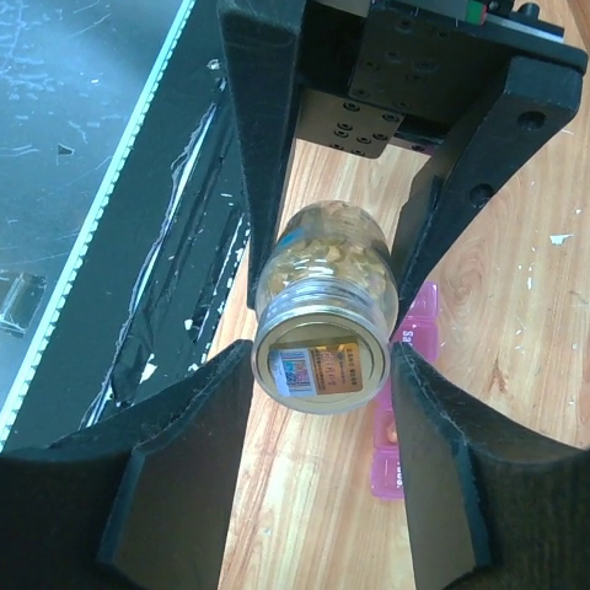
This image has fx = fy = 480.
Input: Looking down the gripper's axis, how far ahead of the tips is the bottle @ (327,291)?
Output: 0.6 centimeters
